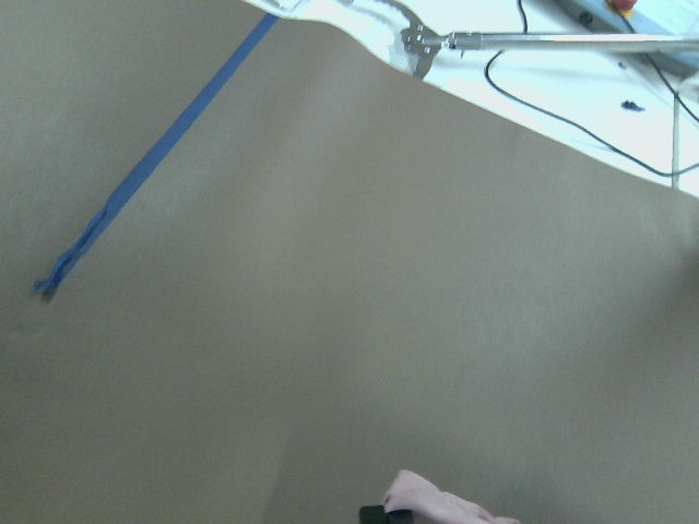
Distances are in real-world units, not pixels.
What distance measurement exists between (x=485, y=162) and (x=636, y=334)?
14.5 centimetres

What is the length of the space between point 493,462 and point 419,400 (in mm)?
45

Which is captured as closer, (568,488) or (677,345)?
(568,488)

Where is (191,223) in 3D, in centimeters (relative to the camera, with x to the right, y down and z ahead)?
(-8.7, -2.3, 27.9)

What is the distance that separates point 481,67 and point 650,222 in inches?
12.01

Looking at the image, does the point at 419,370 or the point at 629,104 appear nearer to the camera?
the point at 419,370

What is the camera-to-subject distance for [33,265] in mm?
249

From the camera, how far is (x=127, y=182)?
0.28 meters

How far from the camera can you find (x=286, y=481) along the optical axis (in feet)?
0.73

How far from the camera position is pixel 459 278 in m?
0.30

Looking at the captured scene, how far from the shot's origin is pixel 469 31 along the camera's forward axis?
0.55 m

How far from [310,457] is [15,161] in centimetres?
22.3

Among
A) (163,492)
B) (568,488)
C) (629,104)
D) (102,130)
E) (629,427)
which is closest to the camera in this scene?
(163,492)

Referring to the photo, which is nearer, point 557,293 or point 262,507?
point 262,507

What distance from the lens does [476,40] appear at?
54.7 centimetres

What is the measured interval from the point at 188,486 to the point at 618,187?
1.105 ft

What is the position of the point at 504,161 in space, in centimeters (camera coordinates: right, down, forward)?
(10.7, -7.3, 35.4)

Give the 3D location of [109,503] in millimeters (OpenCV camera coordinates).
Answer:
(-98, 97, 206)

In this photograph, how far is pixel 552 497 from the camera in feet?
0.80

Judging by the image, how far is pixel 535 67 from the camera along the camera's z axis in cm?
60.1

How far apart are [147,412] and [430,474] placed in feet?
0.43

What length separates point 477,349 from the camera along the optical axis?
0.28 meters

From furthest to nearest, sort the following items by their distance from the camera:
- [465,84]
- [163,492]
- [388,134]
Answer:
[465,84]
[388,134]
[163,492]
